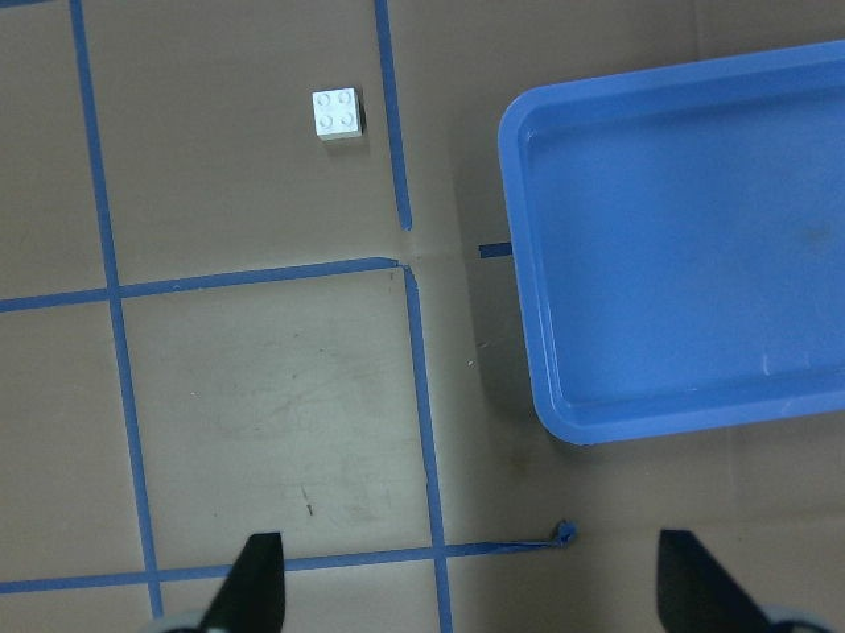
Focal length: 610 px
- How far must you still advance to be level with the matching white studded plastic brick at (336, 106)?
- 12.7 inches
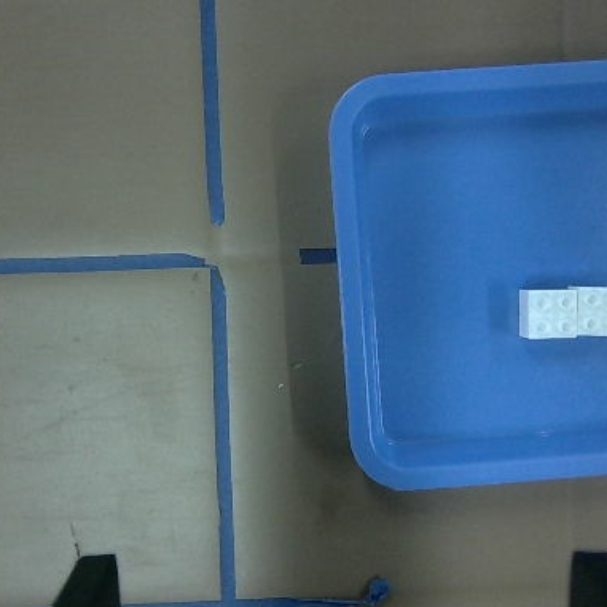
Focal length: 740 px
- How far must you still advance to be level with the block at (547, 313)?
- 13.0 inches
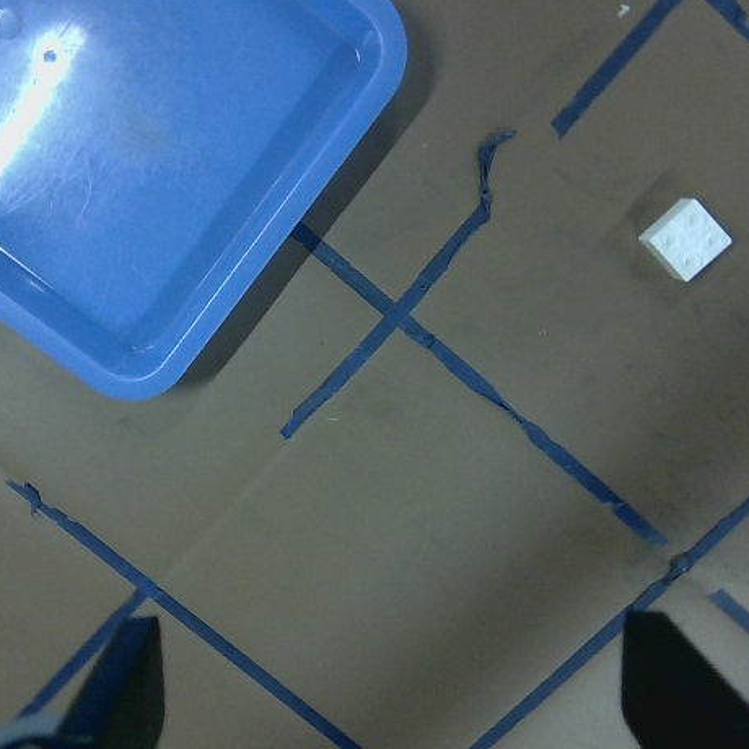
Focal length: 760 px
- How far must you still advance to be level with the block at (684, 236)?
- 10.2 inches
